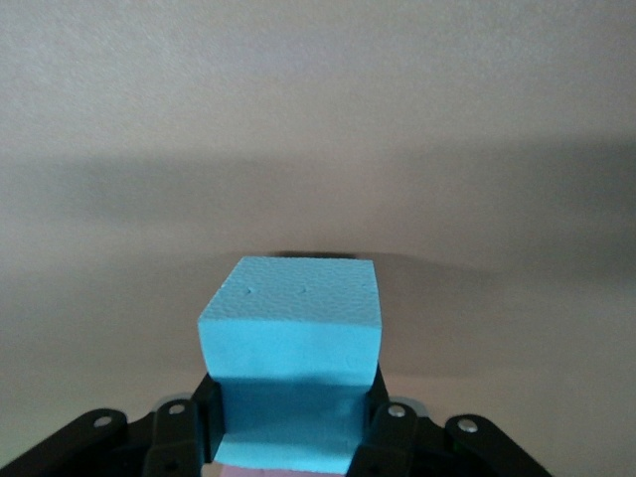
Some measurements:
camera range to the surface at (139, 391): 22.9 centimeters
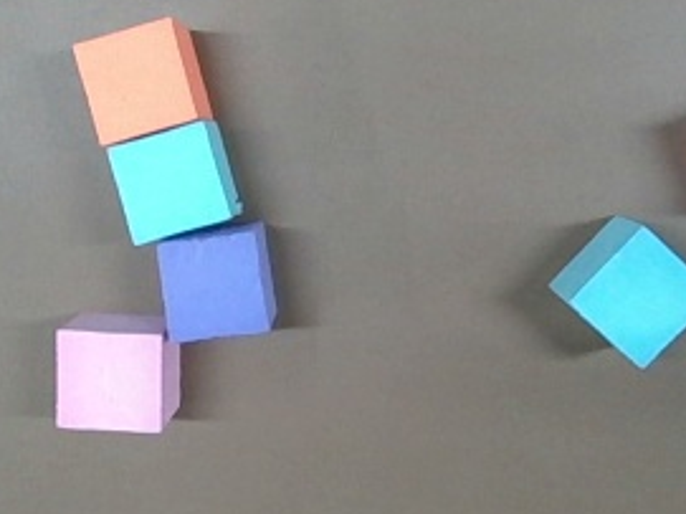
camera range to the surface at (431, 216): 62.3 centimeters
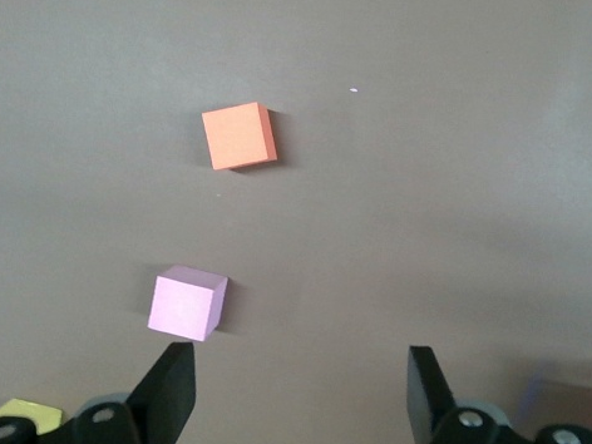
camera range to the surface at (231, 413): 61.3 centimeters
